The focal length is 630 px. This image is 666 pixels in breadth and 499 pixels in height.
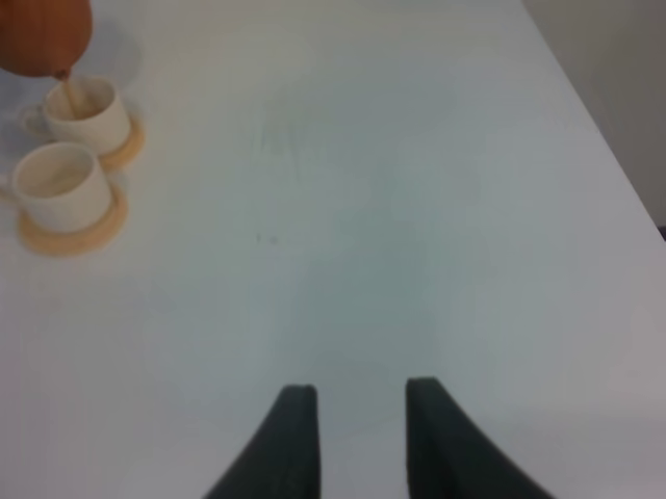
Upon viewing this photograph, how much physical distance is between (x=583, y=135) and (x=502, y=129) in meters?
0.068

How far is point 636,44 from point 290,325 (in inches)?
25.46

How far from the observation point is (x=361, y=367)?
0.398 metres

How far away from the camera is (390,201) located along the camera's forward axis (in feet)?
1.593

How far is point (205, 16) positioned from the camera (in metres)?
0.624

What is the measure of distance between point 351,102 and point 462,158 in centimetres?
11.2

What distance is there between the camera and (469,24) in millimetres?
634

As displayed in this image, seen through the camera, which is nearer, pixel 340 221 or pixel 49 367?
pixel 49 367

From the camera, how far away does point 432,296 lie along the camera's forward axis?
43.2 centimetres

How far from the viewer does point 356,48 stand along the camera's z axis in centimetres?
60.4

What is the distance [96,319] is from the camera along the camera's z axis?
415 mm

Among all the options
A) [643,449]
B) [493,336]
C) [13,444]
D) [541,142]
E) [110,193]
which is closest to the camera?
[643,449]

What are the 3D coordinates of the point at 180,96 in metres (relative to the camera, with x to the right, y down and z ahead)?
(-0.134, -0.134, 0.551)

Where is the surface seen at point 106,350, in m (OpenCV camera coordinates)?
(-0.144, 0.063, 0.401)

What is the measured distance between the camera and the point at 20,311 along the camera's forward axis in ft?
1.363

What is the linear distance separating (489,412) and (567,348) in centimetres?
7.2
